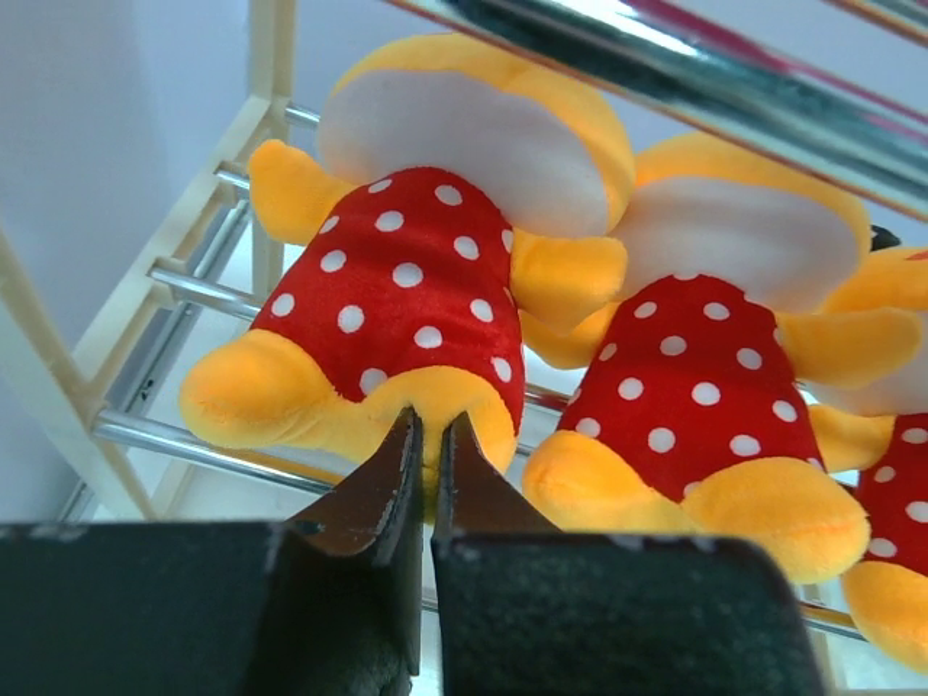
**Question:** need width of the red dotted dress near 688,390
Give it in mm.
**Answer:** 76 millimetres

**Question:** Please identify which of the yellow-orange toy near 877,434 and the red dotted dress near 688,390 is nearest the camera.
**Answer:** the red dotted dress

